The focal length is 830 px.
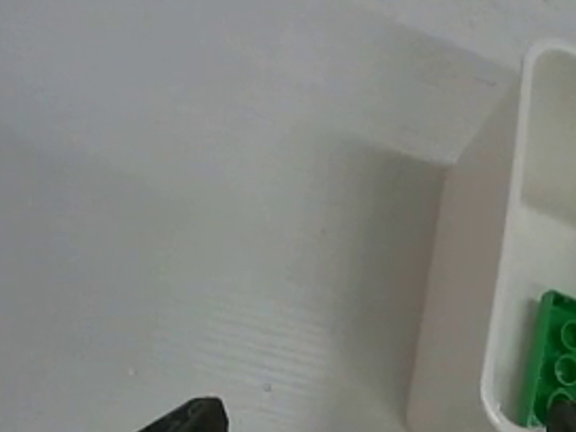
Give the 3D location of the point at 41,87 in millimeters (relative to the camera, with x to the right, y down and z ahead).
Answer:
(-89, -46, 332)

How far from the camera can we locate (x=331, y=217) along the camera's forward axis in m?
0.34

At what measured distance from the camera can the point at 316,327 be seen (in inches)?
12.81

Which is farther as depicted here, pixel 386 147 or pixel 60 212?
pixel 386 147

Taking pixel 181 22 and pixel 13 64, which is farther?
pixel 181 22

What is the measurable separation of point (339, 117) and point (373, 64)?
0.106ft

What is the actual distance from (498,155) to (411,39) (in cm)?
11.8

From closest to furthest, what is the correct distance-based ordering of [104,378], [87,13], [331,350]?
[104,378]
[331,350]
[87,13]

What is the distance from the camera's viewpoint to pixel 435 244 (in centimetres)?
34.9

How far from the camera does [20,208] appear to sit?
0.31m

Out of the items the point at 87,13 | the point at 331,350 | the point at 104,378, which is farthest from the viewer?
the point at 87,13

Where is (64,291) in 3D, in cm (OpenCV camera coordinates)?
(-7.7, 2.7, 30.7)

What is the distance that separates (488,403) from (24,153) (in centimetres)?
19.1

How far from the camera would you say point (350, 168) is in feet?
1.16

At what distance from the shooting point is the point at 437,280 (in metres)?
0.33

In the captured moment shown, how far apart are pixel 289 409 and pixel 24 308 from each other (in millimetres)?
99

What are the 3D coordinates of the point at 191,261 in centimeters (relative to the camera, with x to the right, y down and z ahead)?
(-3.5, 1.8, 32.2)

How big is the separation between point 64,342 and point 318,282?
0.10 m

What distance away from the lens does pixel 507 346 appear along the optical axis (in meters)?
0.34

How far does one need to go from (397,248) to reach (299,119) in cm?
6.7

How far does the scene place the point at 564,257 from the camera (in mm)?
363

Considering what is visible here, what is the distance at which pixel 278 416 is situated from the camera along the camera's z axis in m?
0.31

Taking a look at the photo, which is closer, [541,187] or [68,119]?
[68,119]
